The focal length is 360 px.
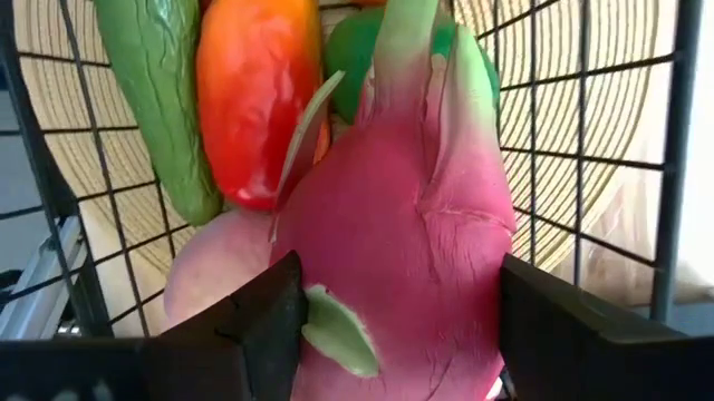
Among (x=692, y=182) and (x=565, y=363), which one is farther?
(x=692, y=182)

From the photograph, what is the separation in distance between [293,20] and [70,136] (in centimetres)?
17.8

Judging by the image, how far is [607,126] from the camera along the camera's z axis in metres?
0.214

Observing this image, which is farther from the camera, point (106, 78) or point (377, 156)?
point (106, 78)

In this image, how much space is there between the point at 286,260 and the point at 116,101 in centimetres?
20.6

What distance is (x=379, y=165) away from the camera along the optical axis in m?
0.093

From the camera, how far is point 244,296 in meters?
0.073

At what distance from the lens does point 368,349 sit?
0.082 m

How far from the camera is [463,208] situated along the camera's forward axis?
8.9 cm

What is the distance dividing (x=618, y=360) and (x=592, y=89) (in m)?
0.204

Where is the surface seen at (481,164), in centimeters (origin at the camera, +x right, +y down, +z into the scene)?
(3.0, -0.9, 9.2)

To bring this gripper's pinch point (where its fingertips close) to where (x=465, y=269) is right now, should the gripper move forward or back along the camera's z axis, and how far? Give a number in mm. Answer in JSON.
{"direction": "back", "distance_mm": 24}

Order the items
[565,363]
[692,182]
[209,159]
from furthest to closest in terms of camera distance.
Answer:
[692,182], [209,159], [565,363]

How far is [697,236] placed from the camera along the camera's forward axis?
224mm

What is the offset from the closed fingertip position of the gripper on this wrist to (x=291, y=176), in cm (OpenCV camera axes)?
(-3.5, -2.7, 1.3)

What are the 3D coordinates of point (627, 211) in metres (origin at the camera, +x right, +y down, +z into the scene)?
(0.165, 0.006, 0.223)

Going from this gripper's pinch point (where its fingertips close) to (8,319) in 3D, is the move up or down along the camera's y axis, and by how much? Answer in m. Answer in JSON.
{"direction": "down", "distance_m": 0.052}

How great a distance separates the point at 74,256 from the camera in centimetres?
24.4

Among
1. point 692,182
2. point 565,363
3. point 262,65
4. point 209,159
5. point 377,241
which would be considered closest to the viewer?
point 565,363

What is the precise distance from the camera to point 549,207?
0.746ft

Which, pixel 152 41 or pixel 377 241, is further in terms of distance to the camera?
pixel 152 41

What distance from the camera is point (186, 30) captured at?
0.172 metres

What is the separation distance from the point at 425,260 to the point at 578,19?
0.196 m

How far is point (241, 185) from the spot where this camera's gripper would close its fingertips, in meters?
0.103

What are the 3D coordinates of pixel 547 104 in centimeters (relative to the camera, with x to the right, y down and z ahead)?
(10.9, -5.8, 21.3)

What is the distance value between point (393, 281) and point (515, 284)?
28 millimetres

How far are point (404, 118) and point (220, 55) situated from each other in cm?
11.0
